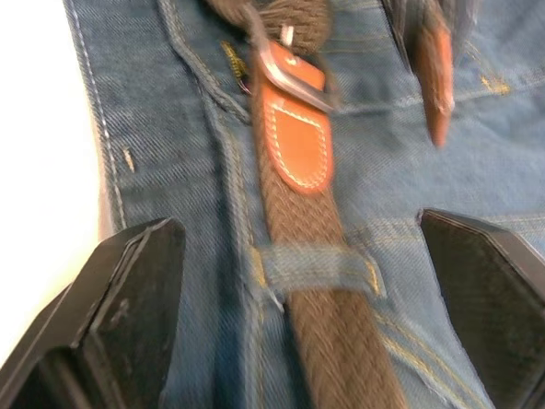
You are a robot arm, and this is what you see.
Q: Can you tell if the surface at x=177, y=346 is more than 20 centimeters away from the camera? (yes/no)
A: no
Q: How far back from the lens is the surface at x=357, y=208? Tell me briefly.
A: From the lens, the surface at x=357, y=208 is about 13.2 centimeters away.
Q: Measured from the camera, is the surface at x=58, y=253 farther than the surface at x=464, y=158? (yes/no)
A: no
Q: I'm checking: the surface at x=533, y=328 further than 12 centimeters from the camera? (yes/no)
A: no
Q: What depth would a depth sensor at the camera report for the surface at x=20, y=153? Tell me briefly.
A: The distance from the camera to the surface at x=20, y=153 is 11.3 centimeters.
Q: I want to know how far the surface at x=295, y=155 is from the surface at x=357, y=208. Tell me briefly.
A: The distance of the surface at x=295, y=155 from the surface at x=357, y=208 is about 3.4 centimeters.
